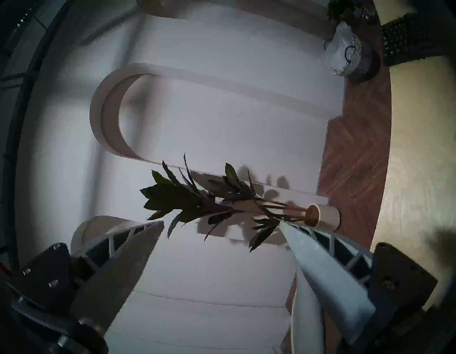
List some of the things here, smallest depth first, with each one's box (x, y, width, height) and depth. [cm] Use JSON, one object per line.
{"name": "white plastic bag", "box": [324, 22, 31, 54], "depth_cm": 111.3}
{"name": "potted green plant", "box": [141, 155, 180, 97], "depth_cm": 131.1}

